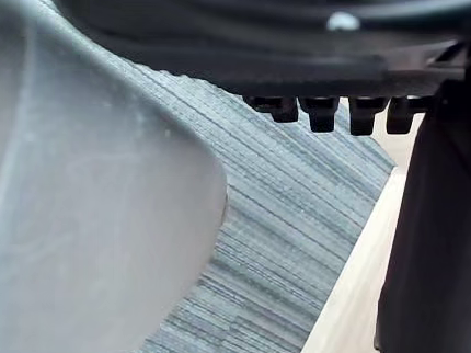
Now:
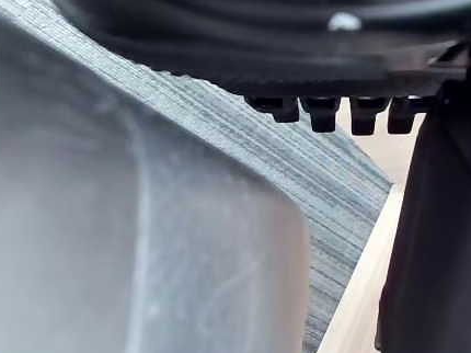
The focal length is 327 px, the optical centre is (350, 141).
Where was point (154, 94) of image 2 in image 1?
hidden
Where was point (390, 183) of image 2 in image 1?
[392, 165]
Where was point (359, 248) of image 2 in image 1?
[360, 225]
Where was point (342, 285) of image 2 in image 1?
[342, 259]
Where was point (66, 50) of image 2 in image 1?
hidden
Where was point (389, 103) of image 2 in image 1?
on the gripper
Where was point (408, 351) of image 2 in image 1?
on the gripper
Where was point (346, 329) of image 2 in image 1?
[345, 301]
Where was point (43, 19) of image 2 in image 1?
out of view
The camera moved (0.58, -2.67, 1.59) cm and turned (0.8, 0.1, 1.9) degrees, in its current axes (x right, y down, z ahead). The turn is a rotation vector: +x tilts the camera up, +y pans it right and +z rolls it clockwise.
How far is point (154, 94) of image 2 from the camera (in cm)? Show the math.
Same point in image 1: hidden, so can't triangulate
Estimated depth ≈ 46.8 cm
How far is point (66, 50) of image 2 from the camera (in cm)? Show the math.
Same point in image 1: hidden, so can't triangulate
Estimated depth ≈ 42.5 cm
